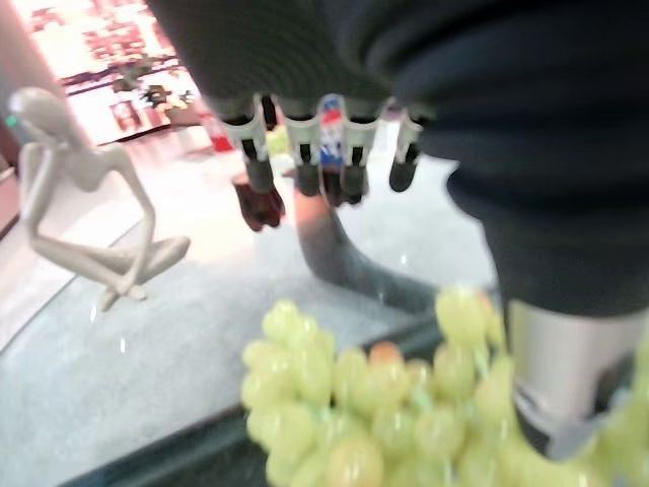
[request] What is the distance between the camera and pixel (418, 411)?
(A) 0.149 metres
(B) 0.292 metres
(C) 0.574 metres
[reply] (A) 0.149 metres
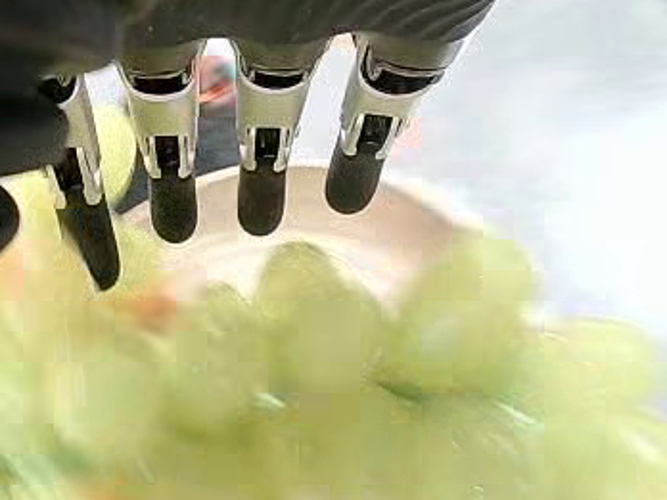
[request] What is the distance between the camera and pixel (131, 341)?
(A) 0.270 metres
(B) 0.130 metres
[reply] (B) 0.130 metres
